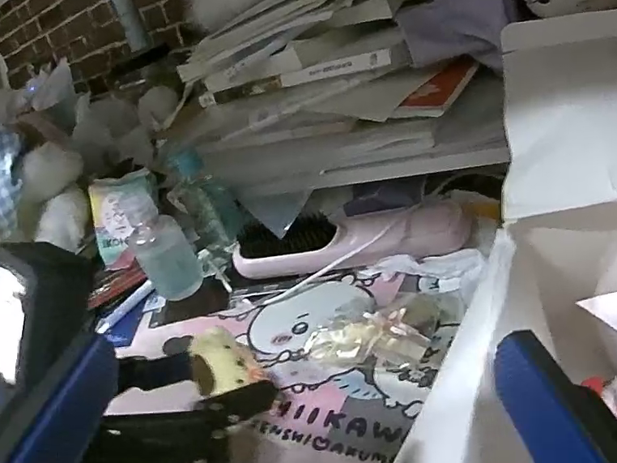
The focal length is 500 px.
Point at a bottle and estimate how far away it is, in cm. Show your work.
Position in the image: (157, 240)
Opposite edges: (137, 261), (181, 230)
Apparent size = sqrt((181 - 137)^2 + (261 - 230)^2) = 54 px
Physical size ≈ 4.8 cm
Depth = focal length * physical size / apparent size = 500 * 4.8 / 54 = 44.4 cm
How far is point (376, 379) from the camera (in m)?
0.30
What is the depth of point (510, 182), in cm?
18.5
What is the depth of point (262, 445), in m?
0.28
